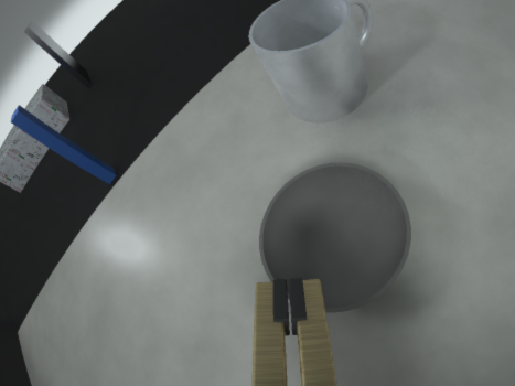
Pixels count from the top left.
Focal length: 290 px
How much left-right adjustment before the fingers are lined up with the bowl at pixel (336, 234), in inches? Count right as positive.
1.6
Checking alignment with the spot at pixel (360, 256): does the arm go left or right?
right
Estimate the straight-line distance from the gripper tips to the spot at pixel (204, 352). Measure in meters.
0.139
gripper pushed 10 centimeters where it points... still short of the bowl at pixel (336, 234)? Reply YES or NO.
NO
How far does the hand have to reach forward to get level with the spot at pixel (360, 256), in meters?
0.053
